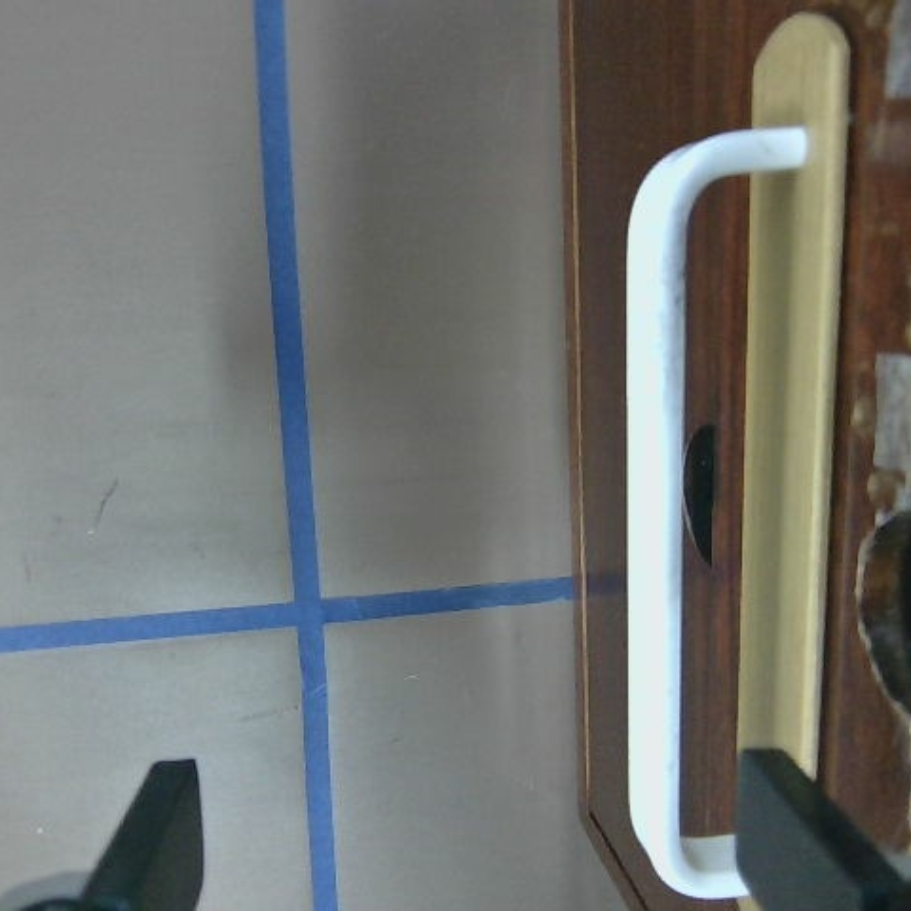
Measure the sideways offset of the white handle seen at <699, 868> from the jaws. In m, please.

Should be 0.057 meters right.

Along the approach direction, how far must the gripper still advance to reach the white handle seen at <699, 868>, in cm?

Approx. 3.6 centimeters.

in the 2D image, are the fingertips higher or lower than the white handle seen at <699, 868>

In the 2D image, the fingertips appear higher than the white handle seen at <699, 868>.

